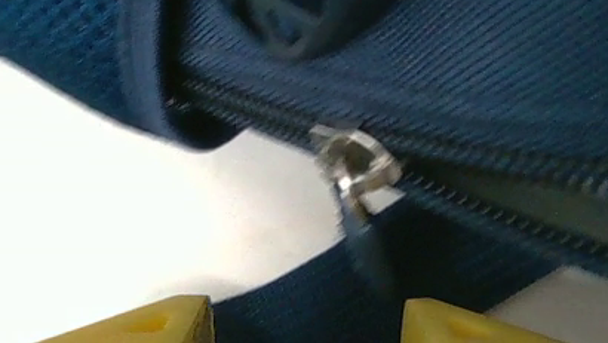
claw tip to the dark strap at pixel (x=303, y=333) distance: 15 mm
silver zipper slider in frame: true
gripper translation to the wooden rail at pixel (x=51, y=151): no wooden rail in view
